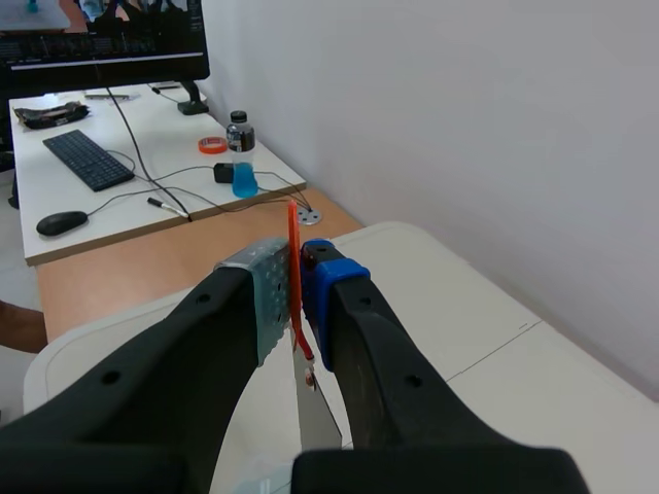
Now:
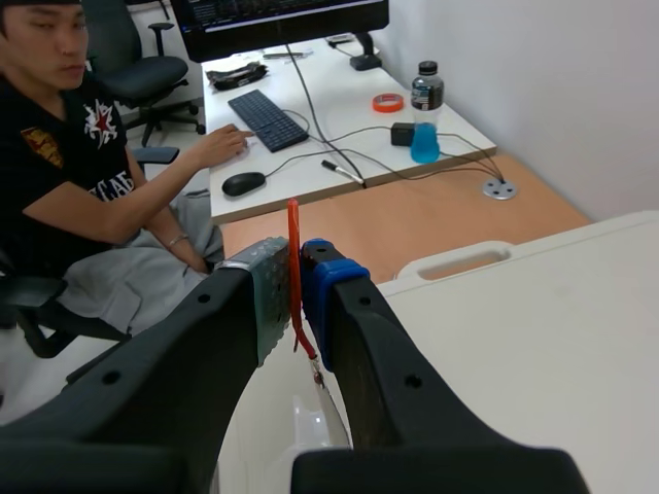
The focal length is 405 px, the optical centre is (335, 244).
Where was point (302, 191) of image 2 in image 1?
[128, 227]
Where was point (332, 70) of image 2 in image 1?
[158, 114]
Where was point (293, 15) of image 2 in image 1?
[113, 61]
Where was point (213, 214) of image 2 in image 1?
[27, 255]
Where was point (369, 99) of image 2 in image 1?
[195, 141]
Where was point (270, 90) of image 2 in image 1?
[92, 130]
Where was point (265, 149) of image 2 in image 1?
[87, 189]
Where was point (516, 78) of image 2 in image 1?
[313, 127]
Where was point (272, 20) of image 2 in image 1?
[90, 63]
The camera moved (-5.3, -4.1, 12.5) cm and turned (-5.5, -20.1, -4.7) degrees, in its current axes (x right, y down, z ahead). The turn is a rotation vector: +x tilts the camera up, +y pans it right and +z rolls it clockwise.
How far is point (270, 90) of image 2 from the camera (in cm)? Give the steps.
Match in image 1: (92, 130)
Lens distortion: small
Corrected for the turn = (92, 130) rotated by (5.5, 20.1, 4.7) degrees = (263, 92)
Disparity in x = 263 - 270 = -7 px, too small to triangulate
Estimated depth ≈ 134.7 cm
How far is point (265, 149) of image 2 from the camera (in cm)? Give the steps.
Match in image 1: (87, 189)
Lens distortion: small
Corrected for the turn = (87, 189) rotated by (5.5, 20.1, 4.7) degrees = (257, 146)
Disparity in x = 257 - 265 = -8 px, too small to triangulate
Estimated depth ≈ 106.4 cm
